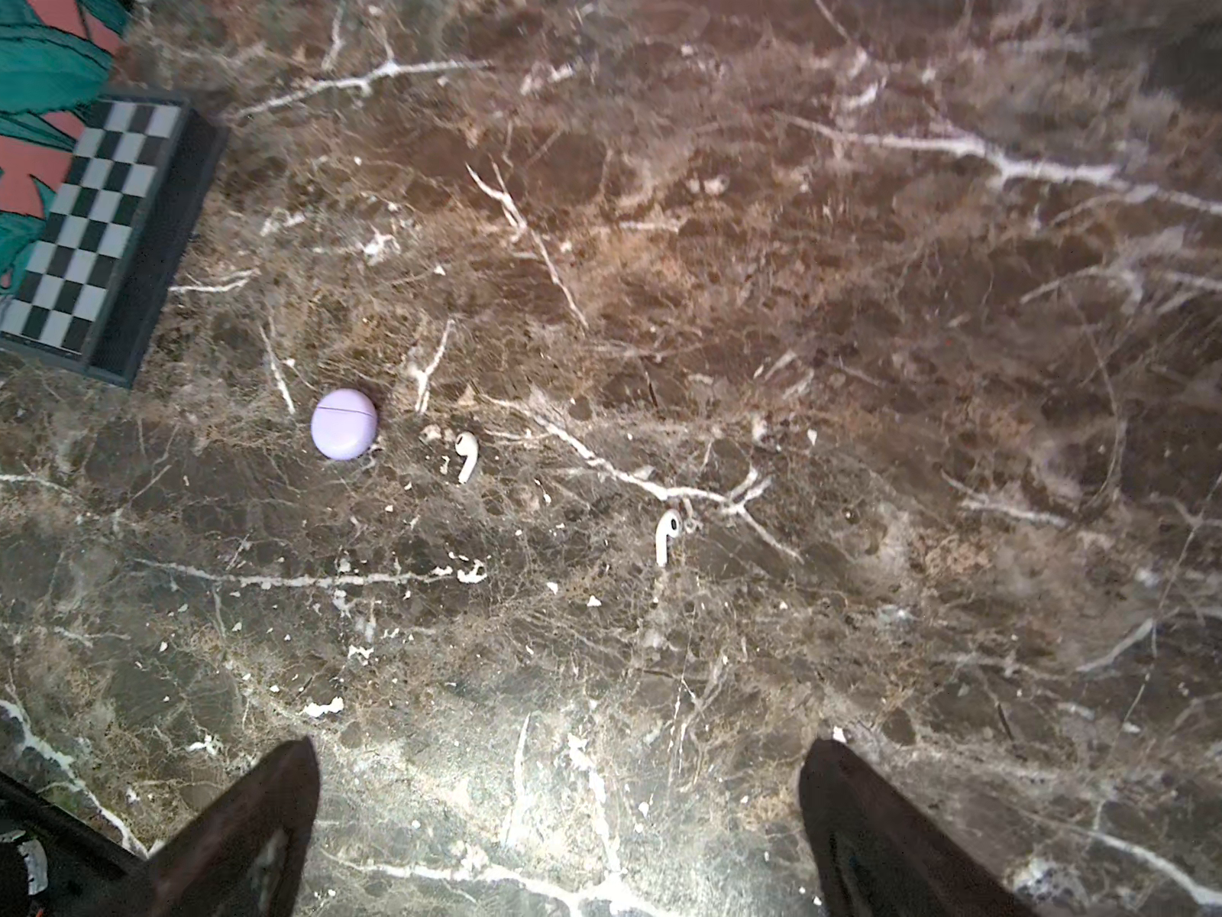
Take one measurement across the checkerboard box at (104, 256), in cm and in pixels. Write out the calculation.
Actual size ~ 24.5 cm
Edges: (62, 366), (167, 94)
Size in pixels = sqrt((167 - 62)**2 + (366 - 94)**2) = 292 px
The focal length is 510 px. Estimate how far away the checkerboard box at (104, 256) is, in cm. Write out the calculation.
Distance from the camera = focal length * actual size / size in pixels = 510 * 24.5 / 292 = 42.8 cm
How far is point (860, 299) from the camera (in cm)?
32.0
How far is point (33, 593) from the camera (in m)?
0.443
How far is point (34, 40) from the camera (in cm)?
53.5
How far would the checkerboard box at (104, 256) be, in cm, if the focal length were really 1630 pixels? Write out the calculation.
Distance from the camera = focal length * actual size / size in pixels = 1630 * 24.5 / 292 = 136.8 cm
